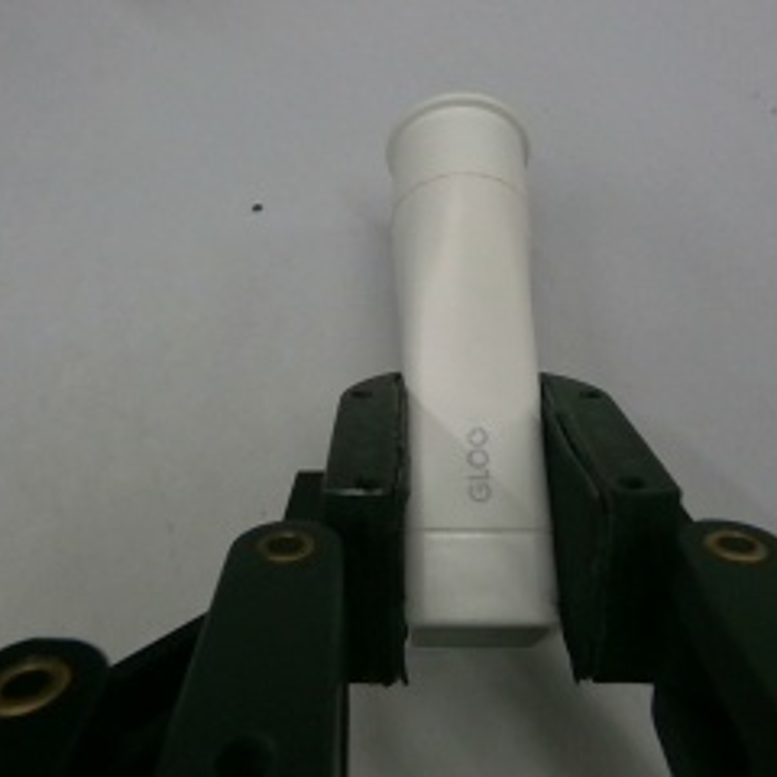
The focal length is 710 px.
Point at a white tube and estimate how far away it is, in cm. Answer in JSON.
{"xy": [480, 558], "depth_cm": 7.7}
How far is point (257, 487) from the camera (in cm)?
12.1
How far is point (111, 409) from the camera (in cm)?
12.9
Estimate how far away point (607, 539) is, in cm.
6.8
